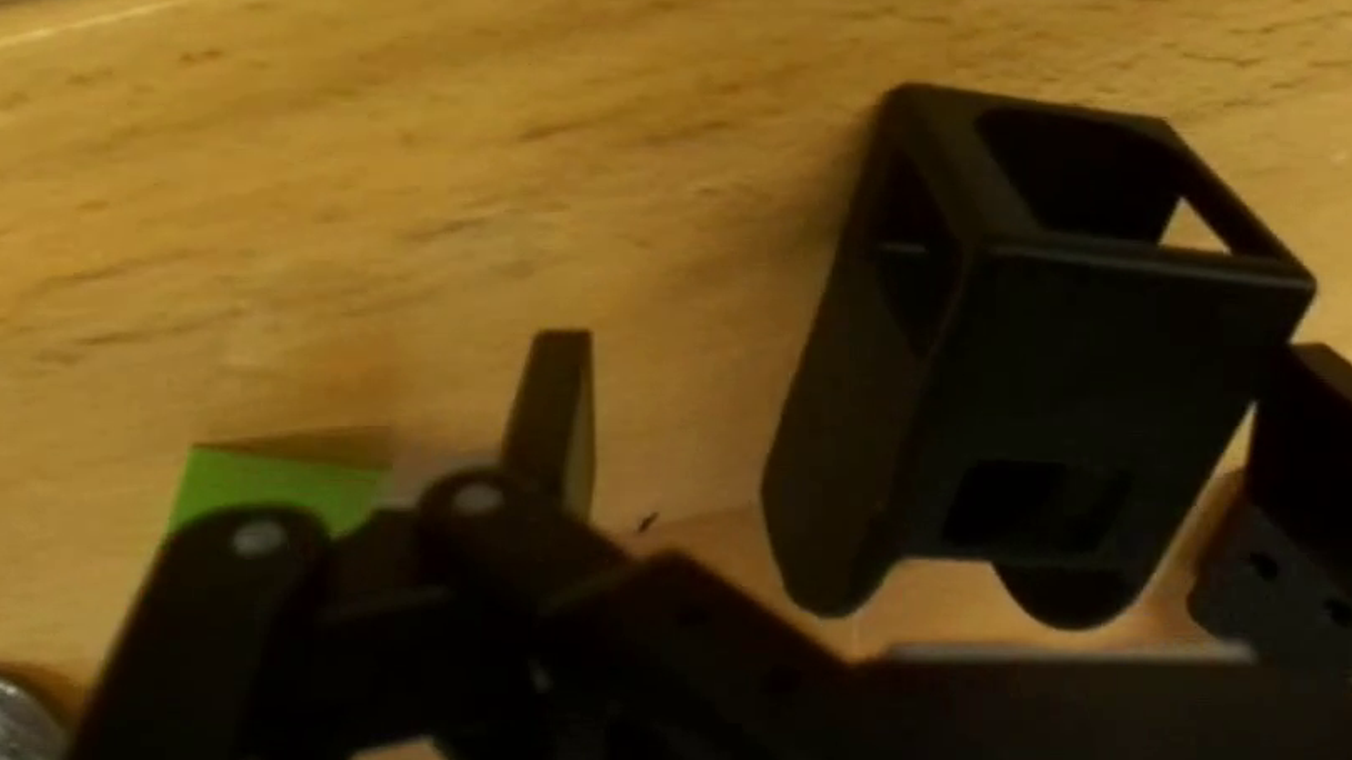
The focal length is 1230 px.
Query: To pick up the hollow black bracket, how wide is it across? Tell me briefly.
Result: Around 5.7 centimetres, I'd say.
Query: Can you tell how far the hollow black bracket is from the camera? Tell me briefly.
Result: 14.9 centimetres or so.
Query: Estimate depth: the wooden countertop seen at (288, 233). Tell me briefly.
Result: Estimated at 17.6 centimetres.
